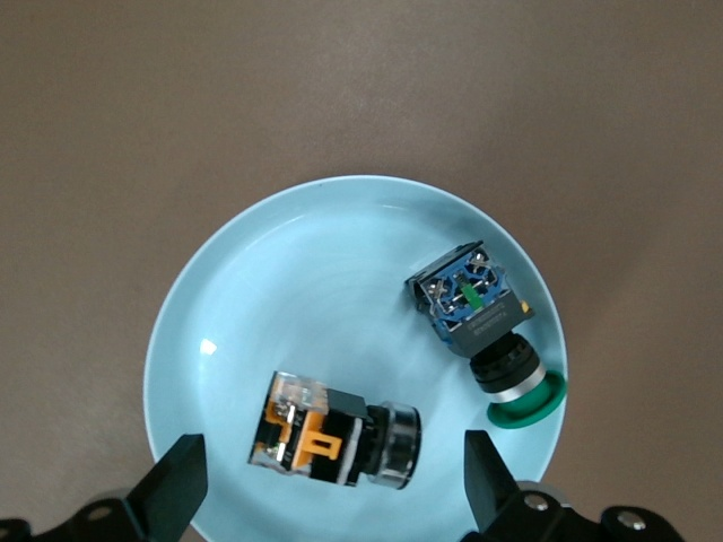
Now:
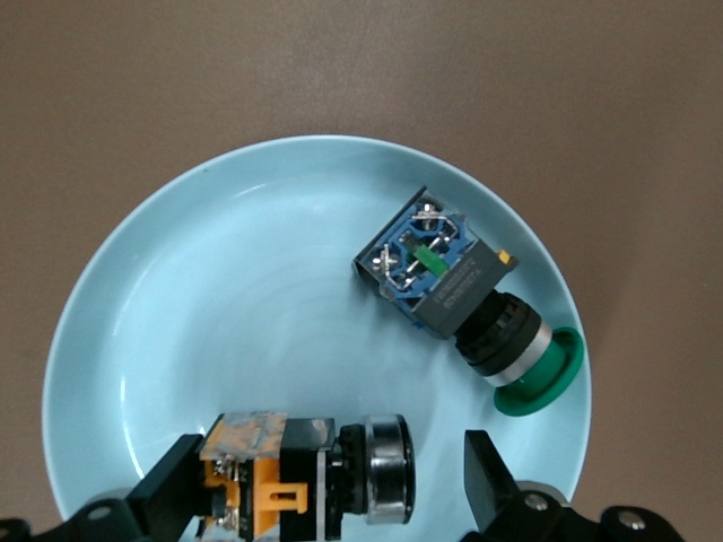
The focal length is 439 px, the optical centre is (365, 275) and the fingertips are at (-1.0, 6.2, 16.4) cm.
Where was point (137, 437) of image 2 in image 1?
[206, 374]
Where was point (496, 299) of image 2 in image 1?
[510, 338]
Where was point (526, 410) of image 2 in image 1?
[512, 425]
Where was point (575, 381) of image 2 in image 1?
[553, 412]
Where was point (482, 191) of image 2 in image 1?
[519, 252]
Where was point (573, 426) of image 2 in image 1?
[544, 442]
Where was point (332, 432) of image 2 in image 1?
[364, 407]
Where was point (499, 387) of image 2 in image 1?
[494, 403]
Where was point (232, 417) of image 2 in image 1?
[283, 375]
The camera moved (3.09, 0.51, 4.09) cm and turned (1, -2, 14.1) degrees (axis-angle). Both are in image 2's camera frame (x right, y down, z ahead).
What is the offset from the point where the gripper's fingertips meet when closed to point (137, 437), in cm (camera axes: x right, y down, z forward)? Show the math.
Match in image 1: (206, 374)
Lens distortion: small
With the camera's turn undone = (206, 374) rotated by (-1, 2, -14.1) degrees = (252, 415)
Parallax in x = 252 - 137 = 115 px
Pixels from centre = 252 - 365 = -113 px
Depth = (focal length * move right - pixels from centre * move ahead) / parallax = (439 * 3.09 - (-113) * 4.09) / 115 = (1356.51 - (-462.17)) / 115 = 1818.68 / 115 = 15.8 cm
Right of the camera = (x - centre x) * depth / focal length = (137 - 365) * 15.8 / 439 = -8.2 cm
Down from the camera = (y - centre y) * depth / focal length = (437 - 275) * 15.8 / 439 = 5.8 cm
Offset = (right, down, depth) - fingertips = (-8.2, 5.8, 15.8) - (-1.0, 6.2, 16.4) = (-7.2, -0.4, -0.6) cm
Would closing now pinch that exact spot? no
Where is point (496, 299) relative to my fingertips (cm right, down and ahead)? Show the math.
Match in image 1: (510, 338)
Lens distortion: small
With the camera's turn undone = (510, 338) rotated by (-1, 2, -14.1) degrees = (540, 307)
Parallax in x = 540 - 496 = 44 px
Pixels from centre = 540 - 365 = 175 px
Depth = (focal length * move right - pixels from centre * move ahead) / parallax = (439 * 3.09 - 175 * 4.09) / 44 = (1356.51 - 715.75) / 44 = 640.76 / 44 = 14.6 cm
Right of the camera = (x - centre x) * depth / focal length = (496 - 365) * 14.6 / 439 = 4.4 cm
Down from the camera = (y - centre y) * depth / focal length = (299 - 275) * 14.6 / 439 = 0.8 cm
Offset = (right, down, depth) - fingertips = (4.4, 0.8, 14.6) - (-1.0, 6.2, 16.4) = (5.4, -5.4, -1.8) cm
Would closing now pinch that exact spot? no
